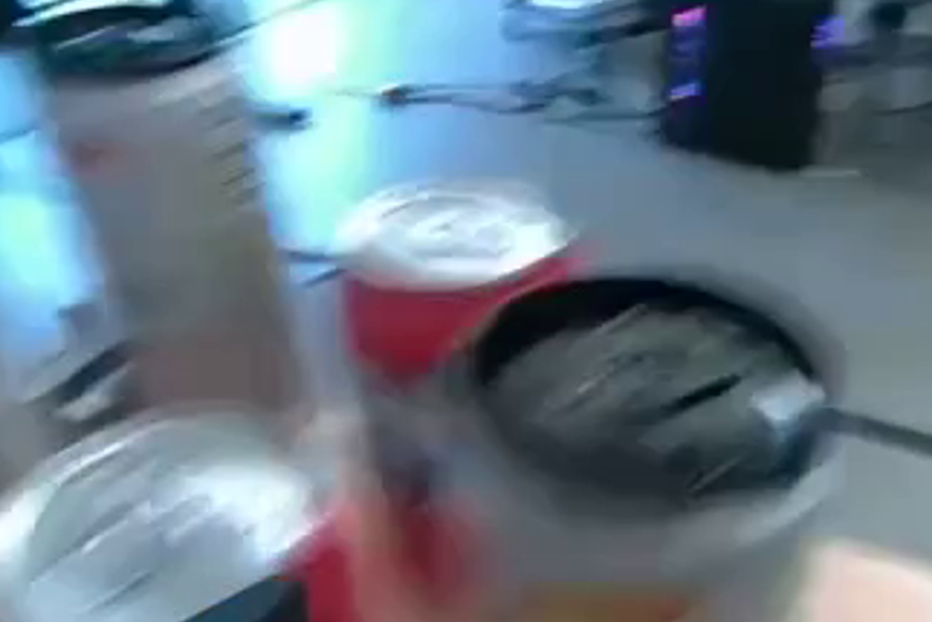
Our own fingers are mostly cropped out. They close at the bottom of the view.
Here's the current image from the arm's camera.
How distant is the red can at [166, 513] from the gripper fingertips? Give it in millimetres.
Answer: About 93 millimetres
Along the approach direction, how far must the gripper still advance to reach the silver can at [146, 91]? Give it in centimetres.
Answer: About 13.9 centimetres
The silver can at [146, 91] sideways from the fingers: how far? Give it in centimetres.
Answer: Left by 11.4 centimetres
